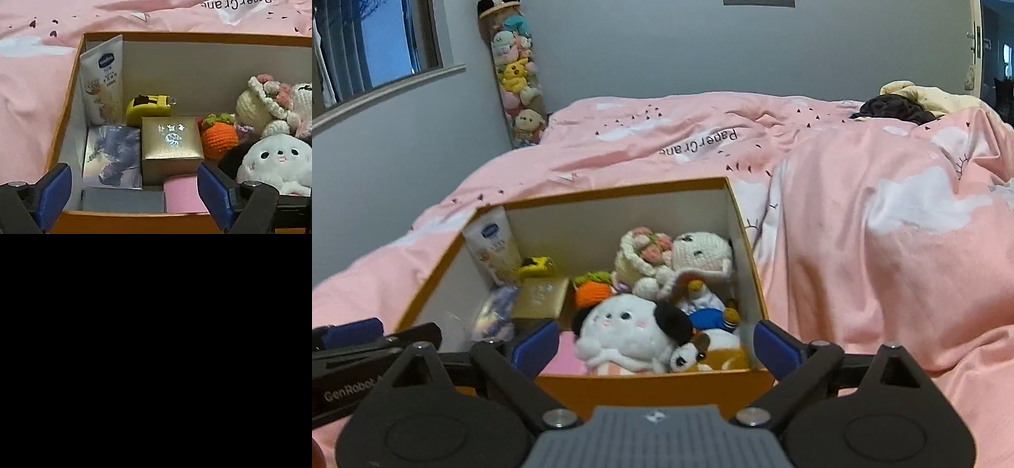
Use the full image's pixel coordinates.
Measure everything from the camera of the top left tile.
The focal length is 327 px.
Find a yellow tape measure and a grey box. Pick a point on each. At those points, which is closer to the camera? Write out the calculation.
Yellow tape measure: pixel (150, 106), depth ≈ 34.7 cm
Grey box: pixel (122, 200), depth ≈ 27.1 cm
Depths: 27.1 < 34.7
Closer: grey box
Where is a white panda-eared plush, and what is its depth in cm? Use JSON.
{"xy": [279, 161], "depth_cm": 25.8}
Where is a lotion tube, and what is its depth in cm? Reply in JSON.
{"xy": [103, 80], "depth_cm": 33.8}
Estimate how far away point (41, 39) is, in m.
0.440
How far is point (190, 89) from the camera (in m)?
0.385
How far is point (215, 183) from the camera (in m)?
0.112
